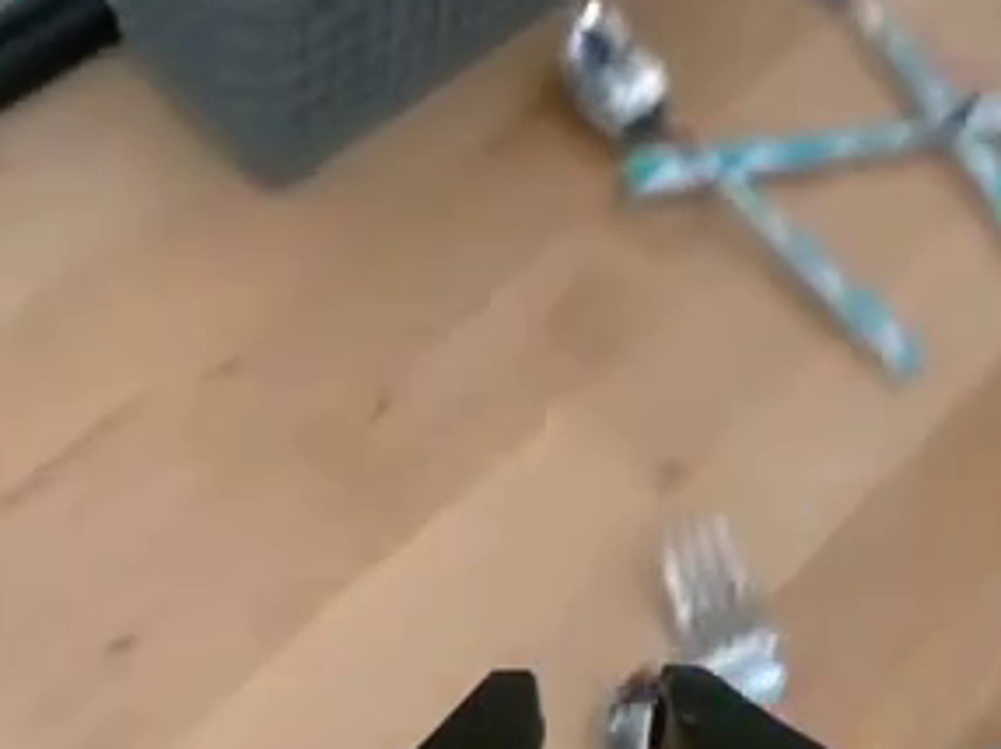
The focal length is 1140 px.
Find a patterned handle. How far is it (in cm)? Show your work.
Position in the image: (859, 309)
Opposite edges: (726, 178), (916, 368)
Span in pixels = √((916 − 726)² + (368 − 178)²) = 269 px
Actual span ≈ 9.9 cm
Depth = focal length × actual span ÷ span in pixels = 1140 × 9.9 ÷ 269 = 42.0 cm
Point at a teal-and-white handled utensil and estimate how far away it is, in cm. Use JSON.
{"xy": [666, 169], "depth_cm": 41.4}
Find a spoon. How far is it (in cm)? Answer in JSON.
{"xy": [610, 68], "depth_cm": 40.8}
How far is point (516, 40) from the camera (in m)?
0.428
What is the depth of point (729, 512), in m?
0.383
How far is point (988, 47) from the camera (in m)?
0.467
